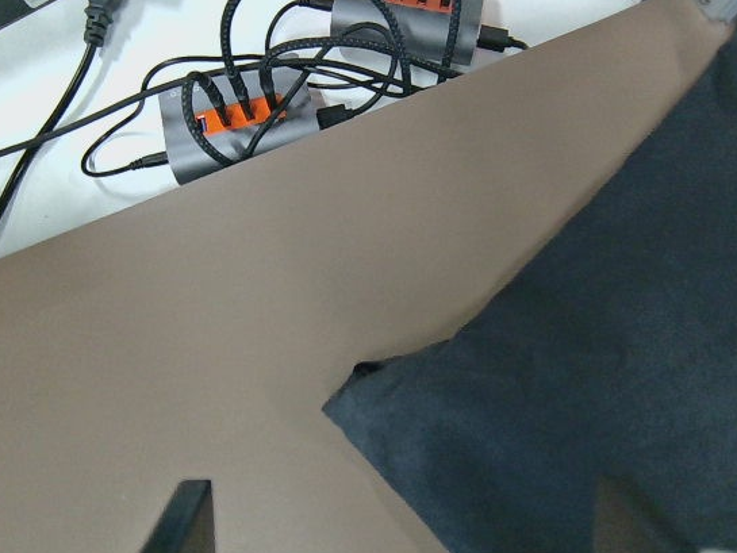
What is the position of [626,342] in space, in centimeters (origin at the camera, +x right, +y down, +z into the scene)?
(12.7, 3.3, 31.4)

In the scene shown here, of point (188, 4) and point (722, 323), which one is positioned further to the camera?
point (188, 4)

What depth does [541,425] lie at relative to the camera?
30.8 cm

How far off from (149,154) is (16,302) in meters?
0.124

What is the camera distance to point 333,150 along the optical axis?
1.155 ft

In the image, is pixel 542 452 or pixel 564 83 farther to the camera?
pixel 564 83

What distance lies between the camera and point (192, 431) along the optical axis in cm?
31.8

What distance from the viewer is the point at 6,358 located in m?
0.335

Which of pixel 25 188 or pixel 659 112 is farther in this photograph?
pixel 25 188

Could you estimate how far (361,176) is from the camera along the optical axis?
34.8 centimetres

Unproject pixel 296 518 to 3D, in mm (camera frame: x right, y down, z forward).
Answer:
(-34, 116, 303)

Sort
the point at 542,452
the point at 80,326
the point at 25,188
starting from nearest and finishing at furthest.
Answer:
the point at 542,452 → the point at 80,326 → the point at 25,188

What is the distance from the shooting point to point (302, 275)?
337mm

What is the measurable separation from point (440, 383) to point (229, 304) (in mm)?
118

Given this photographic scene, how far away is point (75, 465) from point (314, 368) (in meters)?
0.130

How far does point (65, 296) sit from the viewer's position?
0.342 m

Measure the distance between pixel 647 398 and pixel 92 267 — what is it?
295mm

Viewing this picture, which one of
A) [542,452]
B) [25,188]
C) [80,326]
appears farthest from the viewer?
[25,188]

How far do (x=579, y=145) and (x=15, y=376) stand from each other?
32.8 cm

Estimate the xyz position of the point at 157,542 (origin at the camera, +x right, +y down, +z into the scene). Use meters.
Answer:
(-0.036, 0.046, 0.109)

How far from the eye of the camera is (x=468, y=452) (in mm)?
302

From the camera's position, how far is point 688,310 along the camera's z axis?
12.42 inches

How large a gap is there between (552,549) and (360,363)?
12.4cm
